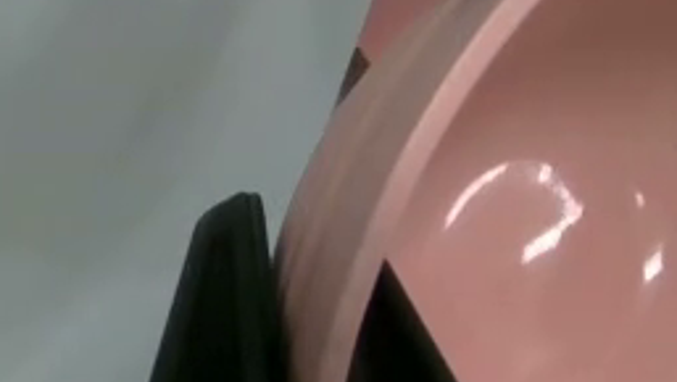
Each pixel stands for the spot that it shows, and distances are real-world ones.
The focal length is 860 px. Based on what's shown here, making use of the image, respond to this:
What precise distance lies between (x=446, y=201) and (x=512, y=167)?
14 mm

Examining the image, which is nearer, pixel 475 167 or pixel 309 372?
pixel 309 372

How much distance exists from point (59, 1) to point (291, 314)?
9.4 cm

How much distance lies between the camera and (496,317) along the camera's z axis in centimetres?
15.7

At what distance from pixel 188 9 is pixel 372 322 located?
0.384ft

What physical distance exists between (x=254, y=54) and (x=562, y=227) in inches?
3.85

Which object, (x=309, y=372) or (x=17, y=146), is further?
(x=17, y=146)

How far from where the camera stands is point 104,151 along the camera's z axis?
203 millimetres

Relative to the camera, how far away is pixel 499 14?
86mm

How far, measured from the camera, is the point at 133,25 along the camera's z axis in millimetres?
179

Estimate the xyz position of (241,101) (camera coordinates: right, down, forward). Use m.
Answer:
(-0.027, -0.024, 0.236)

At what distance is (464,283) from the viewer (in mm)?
153

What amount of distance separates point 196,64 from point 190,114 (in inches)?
0.73

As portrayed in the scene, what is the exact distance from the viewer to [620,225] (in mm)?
164

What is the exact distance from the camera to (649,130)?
0.157m

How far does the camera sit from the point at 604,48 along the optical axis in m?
0.142

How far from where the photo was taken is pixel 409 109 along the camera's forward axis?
8.7cm

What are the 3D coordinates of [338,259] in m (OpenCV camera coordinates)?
(0.000, 0.007, 0.085)

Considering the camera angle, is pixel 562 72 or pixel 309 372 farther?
pixel 562 72

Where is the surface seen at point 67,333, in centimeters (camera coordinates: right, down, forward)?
(-8.3, 4.3, 25.3)

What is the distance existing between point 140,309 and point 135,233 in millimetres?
50
